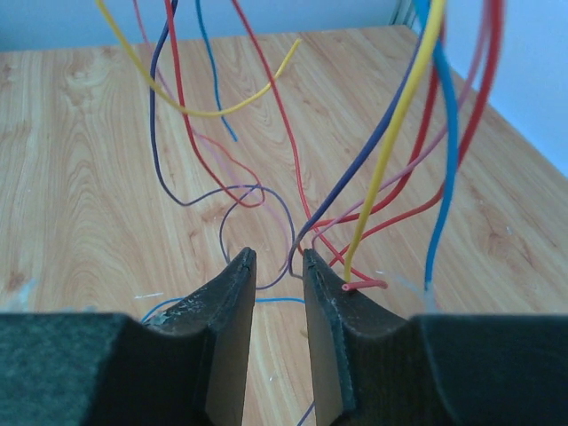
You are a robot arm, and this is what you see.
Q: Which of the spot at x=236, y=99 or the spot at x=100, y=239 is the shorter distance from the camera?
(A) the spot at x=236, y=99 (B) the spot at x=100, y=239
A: B
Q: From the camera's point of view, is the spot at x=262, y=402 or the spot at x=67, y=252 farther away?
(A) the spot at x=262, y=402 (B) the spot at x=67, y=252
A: B
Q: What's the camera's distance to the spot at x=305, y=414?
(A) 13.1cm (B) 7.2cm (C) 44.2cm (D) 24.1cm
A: D
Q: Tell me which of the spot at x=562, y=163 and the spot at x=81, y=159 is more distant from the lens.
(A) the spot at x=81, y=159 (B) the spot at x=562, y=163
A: B
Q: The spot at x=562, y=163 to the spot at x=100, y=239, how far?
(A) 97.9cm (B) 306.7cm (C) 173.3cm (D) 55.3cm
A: D
